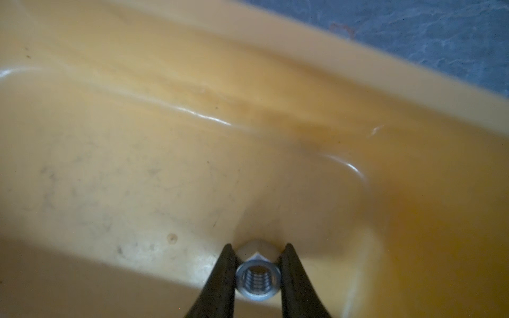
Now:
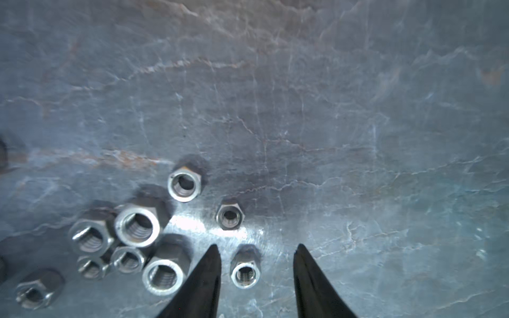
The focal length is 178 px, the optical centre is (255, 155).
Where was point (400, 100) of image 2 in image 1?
out of view
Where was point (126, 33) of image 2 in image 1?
out of view
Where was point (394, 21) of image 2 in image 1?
out of view
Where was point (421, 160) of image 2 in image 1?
out of view
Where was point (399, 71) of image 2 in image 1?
out of view
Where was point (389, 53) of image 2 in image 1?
out of view
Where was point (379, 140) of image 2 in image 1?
out of view
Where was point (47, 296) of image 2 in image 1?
out of view
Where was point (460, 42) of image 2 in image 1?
out of view
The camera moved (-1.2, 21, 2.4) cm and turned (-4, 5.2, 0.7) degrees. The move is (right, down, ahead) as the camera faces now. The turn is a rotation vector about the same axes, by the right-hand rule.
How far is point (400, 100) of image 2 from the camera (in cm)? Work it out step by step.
Same point in image 1: out of view, so can't triangulate
Depth by eye ≈ 11.5 cm
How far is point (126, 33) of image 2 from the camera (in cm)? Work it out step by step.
Same point in image 1: out of view, so can't triangulate
Depth by eye ≈ 9.2 cm
